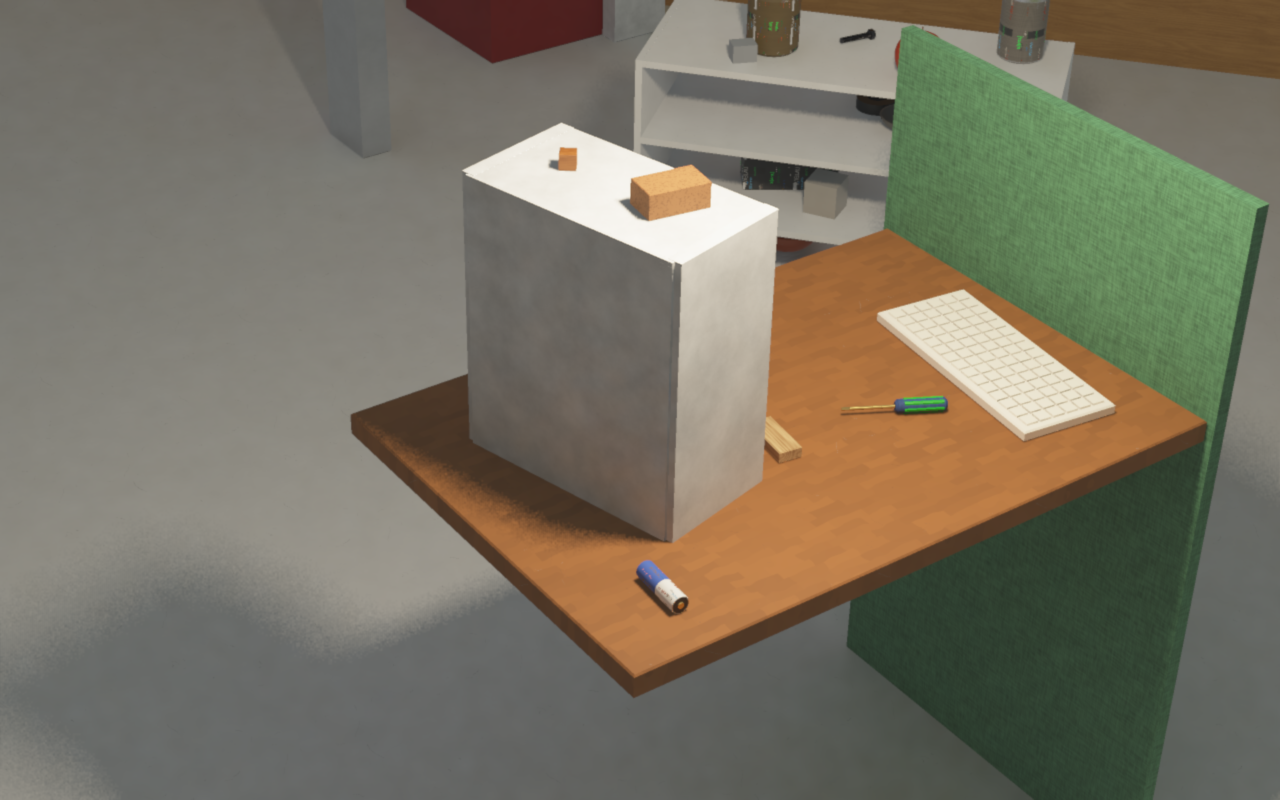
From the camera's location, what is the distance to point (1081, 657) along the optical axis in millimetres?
2870

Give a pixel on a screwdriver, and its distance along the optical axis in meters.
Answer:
(910,405), 2.533 meters

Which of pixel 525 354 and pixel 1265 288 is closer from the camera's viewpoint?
pixel 525 354

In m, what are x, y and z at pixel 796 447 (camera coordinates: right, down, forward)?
(0.175, 0.053, 2.454)

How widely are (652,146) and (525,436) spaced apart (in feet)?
4.344

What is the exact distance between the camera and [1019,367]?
2602 mm

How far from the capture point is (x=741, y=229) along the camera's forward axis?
7.227 feet

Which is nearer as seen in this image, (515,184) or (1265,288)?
(515,184)

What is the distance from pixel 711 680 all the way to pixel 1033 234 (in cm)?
91.5

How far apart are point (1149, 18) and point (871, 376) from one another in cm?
279.7

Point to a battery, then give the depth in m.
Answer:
(662,587), 2.228 m

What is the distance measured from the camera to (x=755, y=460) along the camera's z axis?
94.33 inches

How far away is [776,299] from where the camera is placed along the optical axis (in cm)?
276.0

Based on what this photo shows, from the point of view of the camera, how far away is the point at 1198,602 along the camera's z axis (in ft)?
11.267

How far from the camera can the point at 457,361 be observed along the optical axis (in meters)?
3.994

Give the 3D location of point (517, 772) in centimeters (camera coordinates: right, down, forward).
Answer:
(-17.2, 52.3, 307.9)

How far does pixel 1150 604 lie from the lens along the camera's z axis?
2.726 m

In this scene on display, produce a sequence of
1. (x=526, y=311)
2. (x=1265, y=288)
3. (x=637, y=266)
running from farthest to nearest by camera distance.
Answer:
(x=1265, y=288) → (x=526, y=311) → (x=637, y=266)

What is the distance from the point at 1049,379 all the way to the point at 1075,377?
34 millimetres
